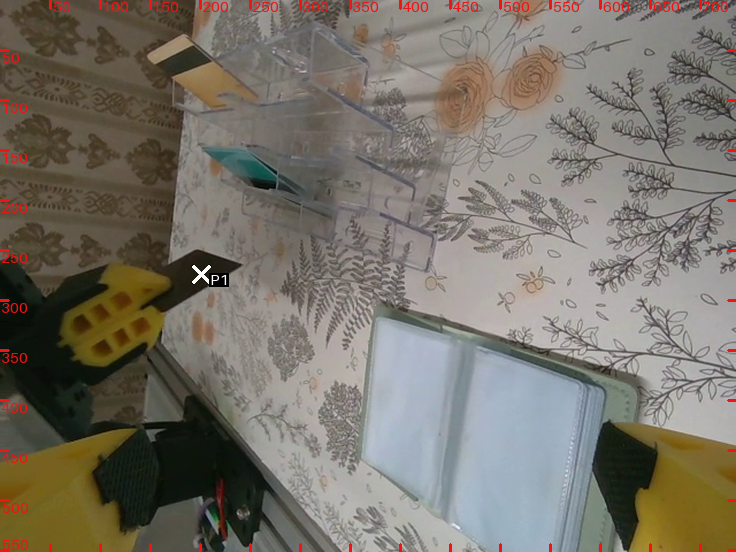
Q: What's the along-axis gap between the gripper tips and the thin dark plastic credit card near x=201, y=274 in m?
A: 0.191
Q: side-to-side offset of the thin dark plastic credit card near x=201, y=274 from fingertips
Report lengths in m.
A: 0.108 to the left
